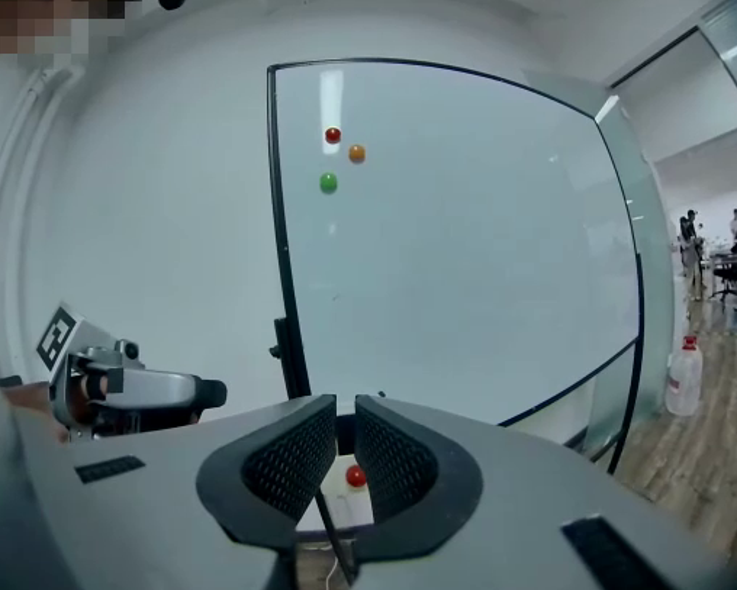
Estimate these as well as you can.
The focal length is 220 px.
I want to know how far the spot at pixel (493, 300) is from the camera.
40.5 cm.
I want to know how far the spot at pixel (389, 176) is from the camera.
37.1 cm.
I want to know how far the spot at pixel (264, 165) is from the camera.
33.9 cm.
I want to know how far the spot at pixel (269, 197) is from the camera.
34.3 cm.
